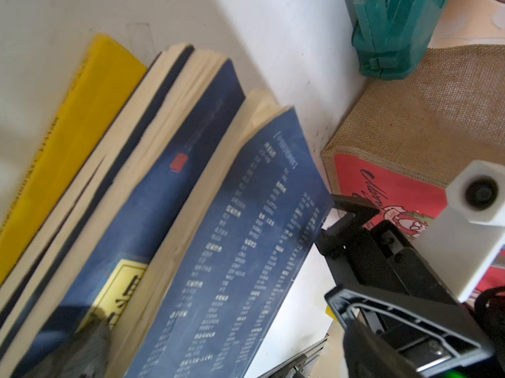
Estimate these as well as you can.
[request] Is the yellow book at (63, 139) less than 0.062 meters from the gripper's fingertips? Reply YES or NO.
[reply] NO
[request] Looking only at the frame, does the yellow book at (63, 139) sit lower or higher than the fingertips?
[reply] higher
